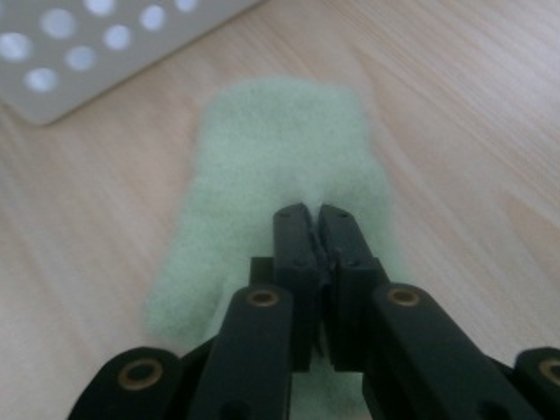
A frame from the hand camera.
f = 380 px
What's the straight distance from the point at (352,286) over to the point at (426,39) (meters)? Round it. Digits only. 0.14
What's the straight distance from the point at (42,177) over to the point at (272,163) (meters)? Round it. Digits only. 0.09
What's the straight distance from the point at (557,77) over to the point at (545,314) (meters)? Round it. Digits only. 0.10
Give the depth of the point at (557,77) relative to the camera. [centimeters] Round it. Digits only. 16
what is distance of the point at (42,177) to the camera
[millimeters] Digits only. 140
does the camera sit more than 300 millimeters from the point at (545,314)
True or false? False
